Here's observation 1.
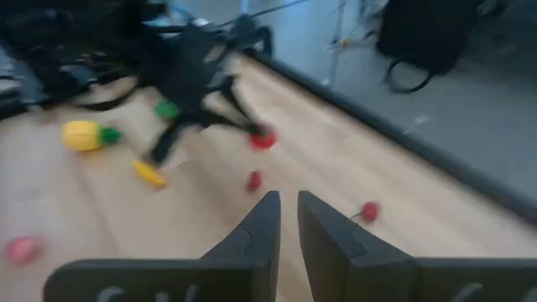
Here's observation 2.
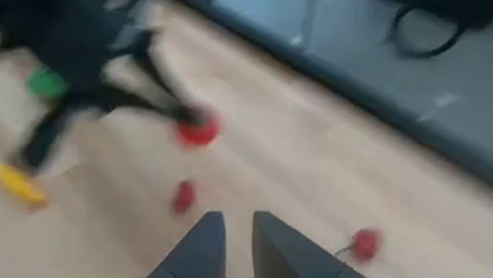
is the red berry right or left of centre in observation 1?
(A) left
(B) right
B
